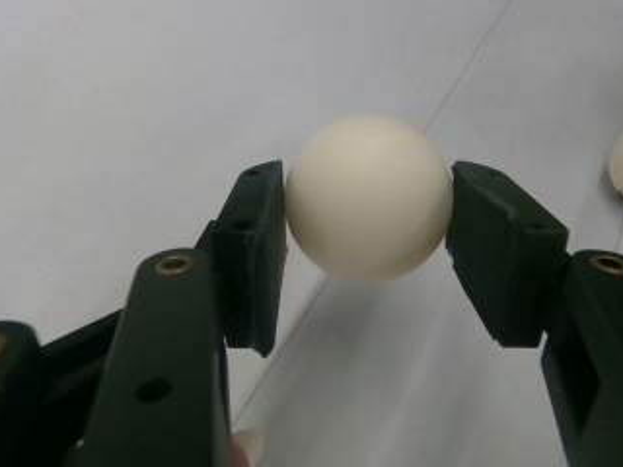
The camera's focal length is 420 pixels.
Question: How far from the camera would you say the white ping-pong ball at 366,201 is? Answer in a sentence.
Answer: That's 7.7 cm.

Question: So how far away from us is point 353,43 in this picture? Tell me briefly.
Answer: 21.3 cm or so.

